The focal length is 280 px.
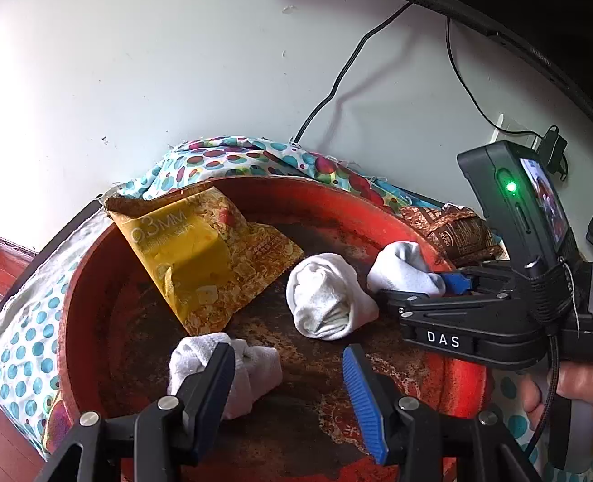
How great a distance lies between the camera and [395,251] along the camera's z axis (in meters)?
0.209

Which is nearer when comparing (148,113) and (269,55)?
(269,55)

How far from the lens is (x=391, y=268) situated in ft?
0.679

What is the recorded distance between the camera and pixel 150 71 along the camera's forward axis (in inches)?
15.03

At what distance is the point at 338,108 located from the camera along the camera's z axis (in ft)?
1.309

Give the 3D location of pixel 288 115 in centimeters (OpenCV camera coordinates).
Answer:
(-1.2, -20.4, 41.6)

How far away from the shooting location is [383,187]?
38.7 centimetres

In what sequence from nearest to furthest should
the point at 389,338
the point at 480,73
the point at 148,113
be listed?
the point at 389,338 → the point at 480,73 → the point at 148,113

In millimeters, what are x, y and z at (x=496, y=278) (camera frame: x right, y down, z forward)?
(147, 22, 165)

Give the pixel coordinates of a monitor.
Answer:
[565,30]

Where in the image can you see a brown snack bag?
[456,229]

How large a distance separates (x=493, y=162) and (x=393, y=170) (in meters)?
0.361

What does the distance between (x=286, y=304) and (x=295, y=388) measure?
0.071 m

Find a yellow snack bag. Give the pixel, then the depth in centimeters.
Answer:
(198, 257), 18.6 centimeters

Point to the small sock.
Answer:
(257, 370)

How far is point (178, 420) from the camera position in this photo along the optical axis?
6.2cm

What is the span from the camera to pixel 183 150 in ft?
1.282

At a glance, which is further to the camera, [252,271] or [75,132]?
[75,132]

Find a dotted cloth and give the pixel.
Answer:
[21,343]

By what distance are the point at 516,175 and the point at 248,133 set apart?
1.383ft

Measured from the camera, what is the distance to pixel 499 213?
0.335ft

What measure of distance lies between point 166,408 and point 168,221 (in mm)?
158

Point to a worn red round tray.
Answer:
(460, 383)
